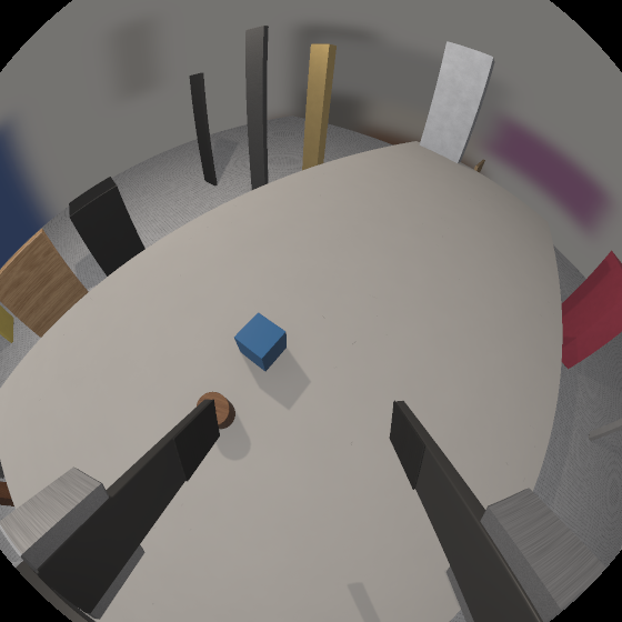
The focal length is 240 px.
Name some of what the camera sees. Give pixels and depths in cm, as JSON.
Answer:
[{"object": "block", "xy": [261, 341], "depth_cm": 26.3}, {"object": "cylinder", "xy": [221, 409], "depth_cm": 22.8}]

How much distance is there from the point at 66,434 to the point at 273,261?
441 millimetres

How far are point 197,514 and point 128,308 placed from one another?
12.50 inches

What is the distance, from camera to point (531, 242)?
0.55m

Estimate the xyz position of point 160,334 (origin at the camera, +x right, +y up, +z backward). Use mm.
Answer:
(-214, -34, -300)

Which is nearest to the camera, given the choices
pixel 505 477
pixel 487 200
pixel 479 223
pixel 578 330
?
pixel 505 477

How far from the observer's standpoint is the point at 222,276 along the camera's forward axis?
36.6 centimetres

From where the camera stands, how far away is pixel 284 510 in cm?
19.7

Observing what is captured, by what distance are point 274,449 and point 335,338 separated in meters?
0.16

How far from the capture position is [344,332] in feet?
1.06

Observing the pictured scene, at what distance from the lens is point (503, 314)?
0.37m

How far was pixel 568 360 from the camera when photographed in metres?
1.26

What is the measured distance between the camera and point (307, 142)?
1.66m

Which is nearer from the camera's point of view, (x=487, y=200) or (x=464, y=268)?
(x=464, y=268)

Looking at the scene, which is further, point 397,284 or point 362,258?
point 362,258

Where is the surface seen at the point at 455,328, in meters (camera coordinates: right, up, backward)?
(0.231, -0.027, -0.341)

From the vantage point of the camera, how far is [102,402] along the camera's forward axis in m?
0.23

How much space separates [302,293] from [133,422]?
0.30 meters
